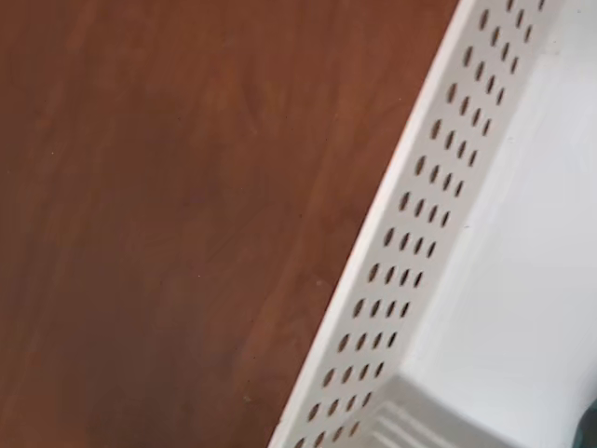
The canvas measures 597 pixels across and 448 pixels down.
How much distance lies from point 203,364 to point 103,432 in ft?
0.273

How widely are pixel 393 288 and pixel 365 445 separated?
0.292 feet

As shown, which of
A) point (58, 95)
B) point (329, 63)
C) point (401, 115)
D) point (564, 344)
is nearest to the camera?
point (564, 344)

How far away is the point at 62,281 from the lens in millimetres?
456

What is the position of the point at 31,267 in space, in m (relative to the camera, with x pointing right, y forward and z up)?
(-0.171, 0.473, -0.029)

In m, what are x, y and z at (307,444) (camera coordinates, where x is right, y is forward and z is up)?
(0.006, 0.268, -0.087)

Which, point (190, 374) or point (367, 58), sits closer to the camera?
point (367, 58)

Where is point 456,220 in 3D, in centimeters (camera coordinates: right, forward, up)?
(7.8, 29.9, 0.2)

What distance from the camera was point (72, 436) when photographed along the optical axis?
435 mm

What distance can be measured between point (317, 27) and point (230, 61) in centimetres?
6.1

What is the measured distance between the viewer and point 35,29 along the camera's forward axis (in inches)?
19.67

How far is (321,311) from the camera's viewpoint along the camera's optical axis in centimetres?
34.9

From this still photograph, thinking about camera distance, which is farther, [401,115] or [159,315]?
[159,315]

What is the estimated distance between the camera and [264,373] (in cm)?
36.4

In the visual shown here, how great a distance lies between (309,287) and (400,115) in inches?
4.00

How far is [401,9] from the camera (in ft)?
1.131

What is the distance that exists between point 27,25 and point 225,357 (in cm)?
27.9

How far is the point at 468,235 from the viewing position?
0.306 metres

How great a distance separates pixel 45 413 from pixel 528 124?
1.148 ft

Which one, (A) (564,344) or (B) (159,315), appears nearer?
(A) (564,344)

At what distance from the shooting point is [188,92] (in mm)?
420

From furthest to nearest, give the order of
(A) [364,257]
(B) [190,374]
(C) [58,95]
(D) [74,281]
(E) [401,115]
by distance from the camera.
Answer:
(C) [58,95], (D) [74,281], (B) [190,374], (E) [401,115], (A) [364,257]

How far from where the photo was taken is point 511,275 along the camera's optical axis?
0.291 meters
